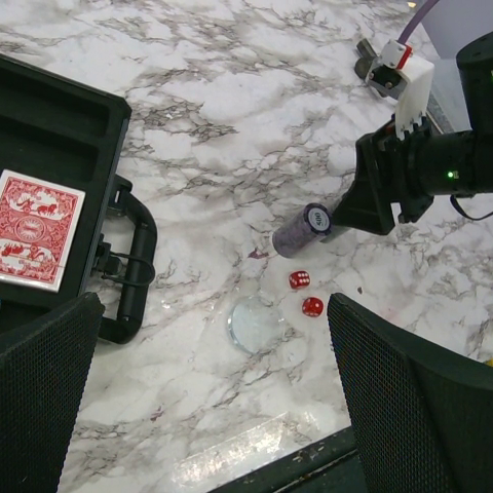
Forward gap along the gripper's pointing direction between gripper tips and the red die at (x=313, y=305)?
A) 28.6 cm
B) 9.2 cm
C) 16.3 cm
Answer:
C
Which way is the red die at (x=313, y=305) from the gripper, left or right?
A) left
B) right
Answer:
B
